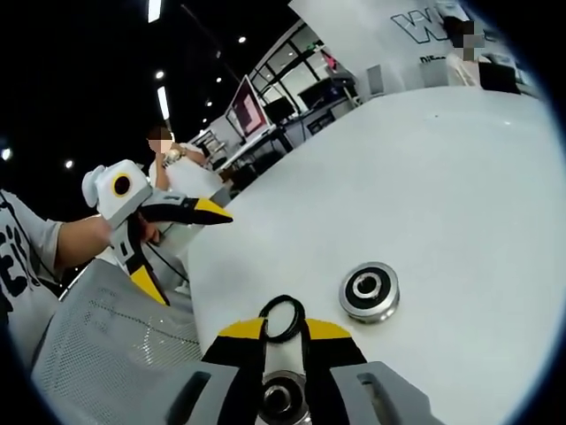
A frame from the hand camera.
depth at point [133, 218]: 19 cm
point [308, 289] vs point [414, 339] farther: point [308, 289]
sensor-to-point [127, 257] distance: 15 cm
point [411, 255] range from camera: 12 cm
depth difference (point [153, 207] farther than point [360, 364]): 15 cm
true distance point [153, 207] to point [133, 218]: 4 cm
